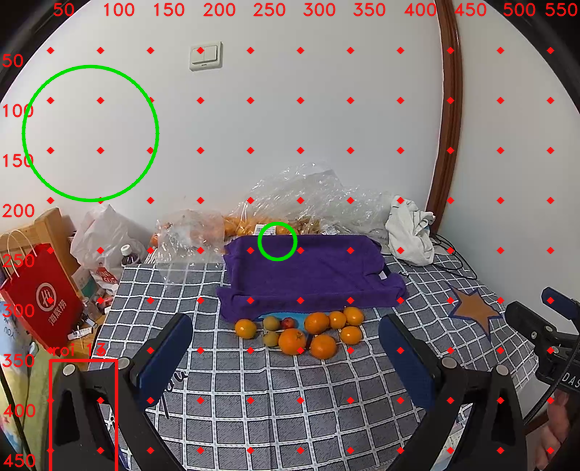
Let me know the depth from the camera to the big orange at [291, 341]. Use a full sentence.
The big orange at [291, 341] is at a depth of 309 millimetres.
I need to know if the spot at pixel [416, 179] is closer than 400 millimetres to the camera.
No
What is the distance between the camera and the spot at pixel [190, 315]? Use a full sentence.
The camera sees the spot at pixel [190, 315] at a depth of 365 millimetres.
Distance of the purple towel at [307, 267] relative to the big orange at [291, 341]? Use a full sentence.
In the real scene, the big orange at [291, 341] and the purple towel at [307, 267] are separated by 214 millimetres, point to point.
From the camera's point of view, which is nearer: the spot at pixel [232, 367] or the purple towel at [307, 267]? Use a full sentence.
Of the two, the spot at pixel [232, 367] and the purple towel at [307, 267], the one nearest the camera is the spot at pixel [232, 367].
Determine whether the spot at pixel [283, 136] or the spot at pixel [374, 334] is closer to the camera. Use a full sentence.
Between the spot at pixel [374, 334] and the spot at pixel [283, 136], the nearer to the camera turns out to be the spot at pixel [374, 334].
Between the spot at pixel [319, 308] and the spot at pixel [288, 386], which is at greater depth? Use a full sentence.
From the camera's viewpoint, the farther of the spot at pixel [319, 308] and the spot at pixel [288, 386] is the spot at pixel [319, 308].
